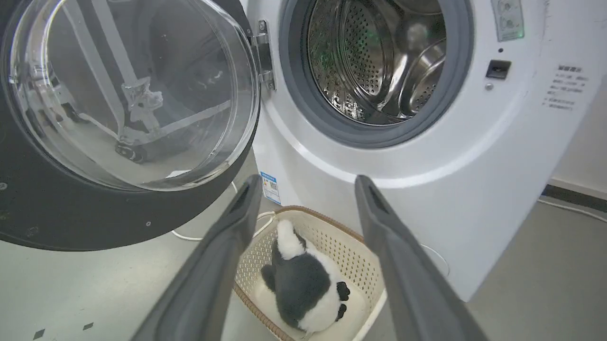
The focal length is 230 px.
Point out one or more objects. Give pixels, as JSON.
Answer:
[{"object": "cable", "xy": [569, 208]}]

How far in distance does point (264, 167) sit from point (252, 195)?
606 millimetres

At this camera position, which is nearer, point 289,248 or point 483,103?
point 483,103

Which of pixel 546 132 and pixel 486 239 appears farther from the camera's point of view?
pixel 486 239

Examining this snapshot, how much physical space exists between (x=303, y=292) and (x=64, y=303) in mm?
643

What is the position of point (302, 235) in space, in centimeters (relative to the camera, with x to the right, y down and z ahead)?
(0.1, 17.4, 59.3)

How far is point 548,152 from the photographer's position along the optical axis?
10.59 inches

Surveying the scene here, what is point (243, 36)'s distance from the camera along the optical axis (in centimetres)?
43.6

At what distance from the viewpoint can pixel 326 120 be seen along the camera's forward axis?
505 mm

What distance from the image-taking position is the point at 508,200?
1.065 feet

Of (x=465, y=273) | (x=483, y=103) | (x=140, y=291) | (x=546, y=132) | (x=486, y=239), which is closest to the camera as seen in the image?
(x=546, y=132)

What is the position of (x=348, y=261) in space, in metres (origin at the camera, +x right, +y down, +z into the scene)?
(0.106, 0.214, 0.528)

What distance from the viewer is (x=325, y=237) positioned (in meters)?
0.554

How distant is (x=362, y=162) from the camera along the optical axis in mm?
478

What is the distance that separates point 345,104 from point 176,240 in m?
0.684

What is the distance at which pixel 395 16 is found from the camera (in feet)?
2.021

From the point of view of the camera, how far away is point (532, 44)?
24.5cm

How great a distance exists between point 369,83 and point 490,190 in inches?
20.21
